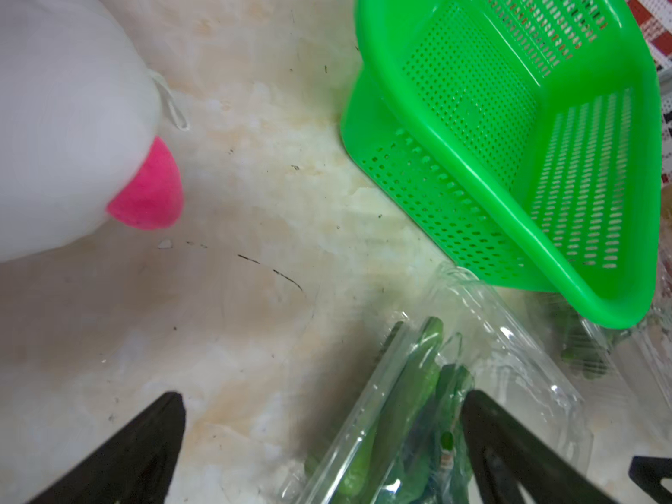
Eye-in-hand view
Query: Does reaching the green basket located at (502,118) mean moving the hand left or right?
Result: right
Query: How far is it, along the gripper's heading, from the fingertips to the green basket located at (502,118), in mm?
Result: 296
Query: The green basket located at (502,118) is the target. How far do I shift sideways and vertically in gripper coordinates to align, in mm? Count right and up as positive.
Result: 212, 56
